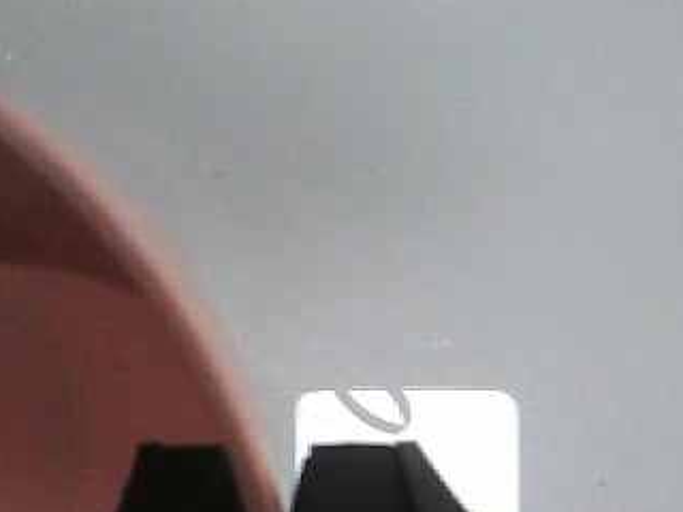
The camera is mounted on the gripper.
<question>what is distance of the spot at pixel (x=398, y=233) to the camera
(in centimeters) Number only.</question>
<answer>22.4</answer>
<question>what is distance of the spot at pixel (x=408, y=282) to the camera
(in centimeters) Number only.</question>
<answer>22.5</answer>
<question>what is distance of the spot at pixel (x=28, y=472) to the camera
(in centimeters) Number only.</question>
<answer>18.0</answer>
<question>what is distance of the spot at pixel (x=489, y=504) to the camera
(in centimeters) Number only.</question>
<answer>23.1</answer>
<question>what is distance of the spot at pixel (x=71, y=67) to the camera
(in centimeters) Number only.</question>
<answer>21.2</answer>
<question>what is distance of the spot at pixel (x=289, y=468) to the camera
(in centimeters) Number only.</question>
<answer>22.5</answer>
